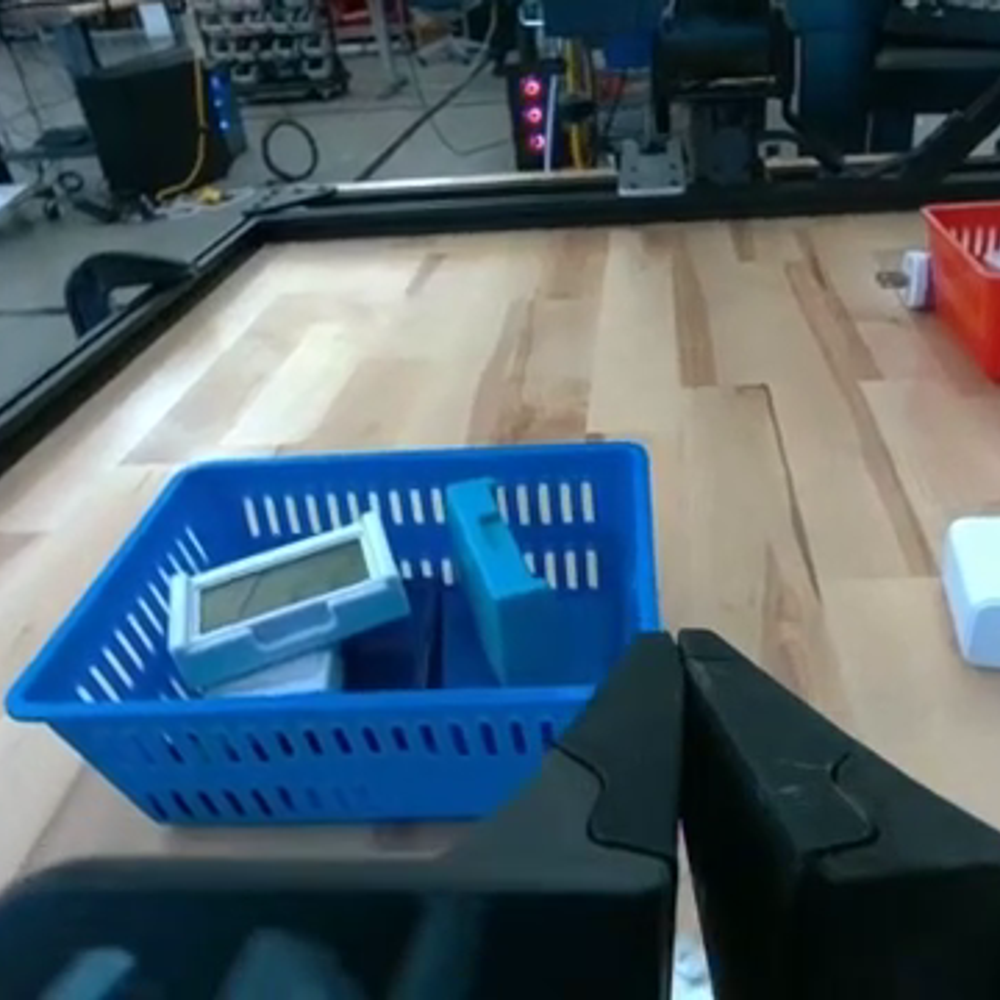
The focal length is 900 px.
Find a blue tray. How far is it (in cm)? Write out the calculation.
Pixel: (348, 754)
Edges: (40, 652), (659, 624)
Apparent size = sqrt((659 - 40)^2 + (652 - 624)^2) = 620 px
True size: about 15.2 cm
Distance from the camera = focal length * true size / apparent size = 900 * 15.2 / 620 = 22.1 cm
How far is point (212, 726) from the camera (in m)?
0.206
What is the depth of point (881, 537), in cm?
33.3
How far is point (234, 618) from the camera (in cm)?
24.2
